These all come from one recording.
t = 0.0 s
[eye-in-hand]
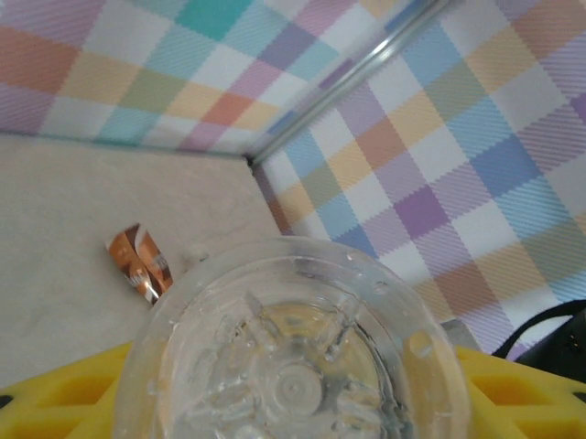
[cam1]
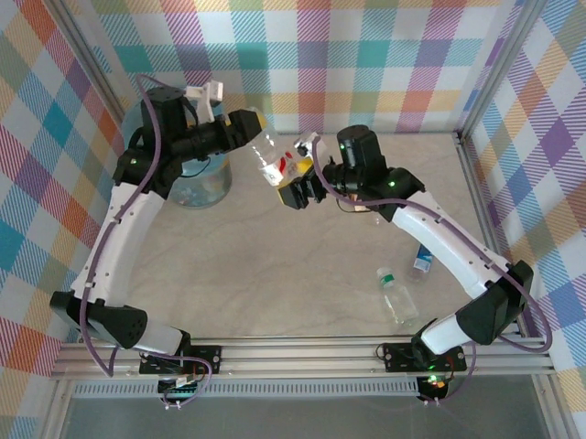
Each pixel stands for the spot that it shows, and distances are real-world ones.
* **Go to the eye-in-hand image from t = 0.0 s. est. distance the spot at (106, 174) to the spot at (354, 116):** 53.4 centimetres
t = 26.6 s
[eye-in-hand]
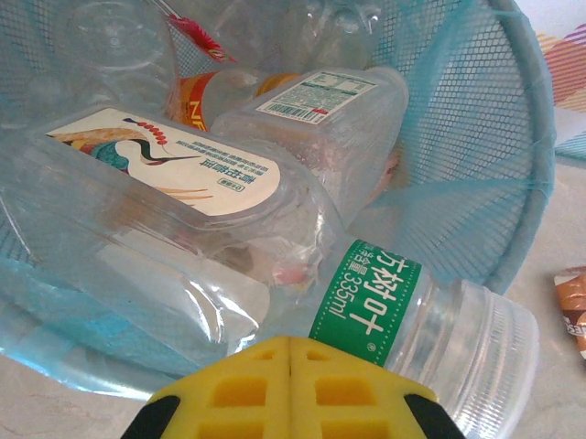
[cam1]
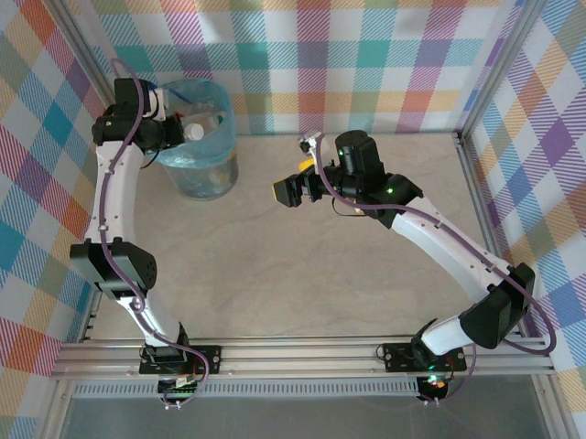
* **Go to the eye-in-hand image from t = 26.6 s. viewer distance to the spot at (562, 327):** 46.9 centimetres
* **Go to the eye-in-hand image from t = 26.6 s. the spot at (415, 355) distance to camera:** 8.6 centimetres
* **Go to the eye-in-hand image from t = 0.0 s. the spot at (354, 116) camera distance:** 82.3 centimetres
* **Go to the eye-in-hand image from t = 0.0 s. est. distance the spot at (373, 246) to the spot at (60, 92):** 65.3 centimetres
